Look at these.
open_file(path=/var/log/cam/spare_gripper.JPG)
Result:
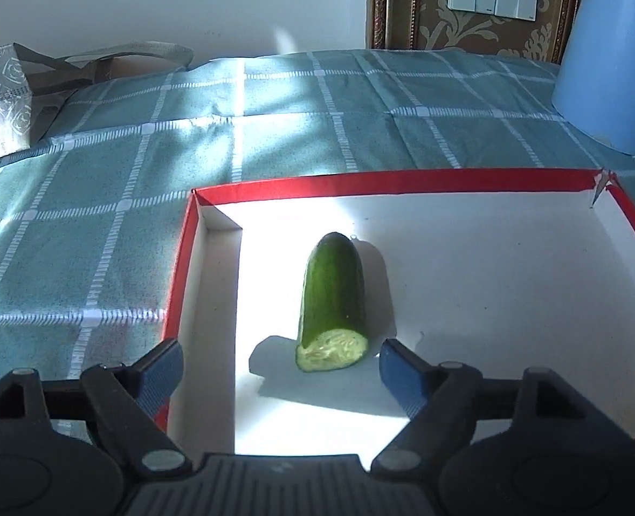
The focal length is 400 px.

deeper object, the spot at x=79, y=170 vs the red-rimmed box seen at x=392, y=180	spot at x=79, y=170
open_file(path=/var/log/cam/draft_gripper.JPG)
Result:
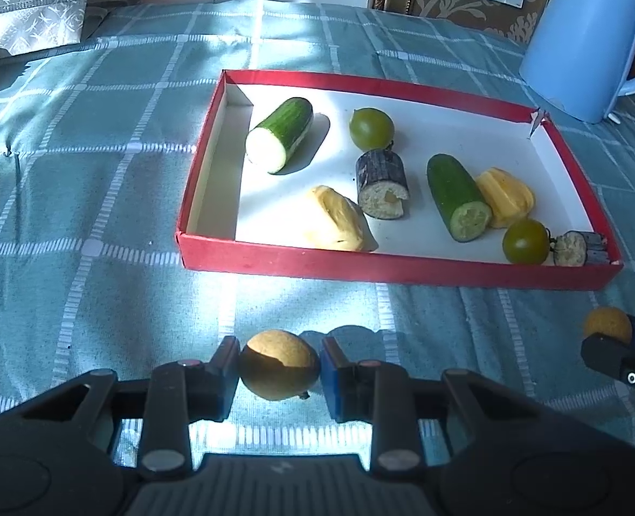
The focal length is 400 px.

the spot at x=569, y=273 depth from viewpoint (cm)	23.6
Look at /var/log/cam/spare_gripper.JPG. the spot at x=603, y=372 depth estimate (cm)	18.7
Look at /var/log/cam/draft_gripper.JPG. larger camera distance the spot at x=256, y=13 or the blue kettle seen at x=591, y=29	spot at x=256, y=13
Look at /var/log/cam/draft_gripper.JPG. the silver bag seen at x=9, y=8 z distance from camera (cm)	32.2
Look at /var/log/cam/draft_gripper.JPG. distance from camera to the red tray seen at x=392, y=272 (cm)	22.8
